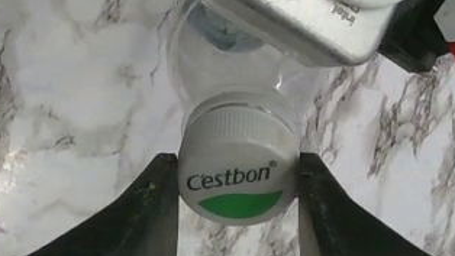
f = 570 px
<question>narrower than 0.01m, the white cap at 238,154? Return a boolean.</question>
<answer>false</answer>
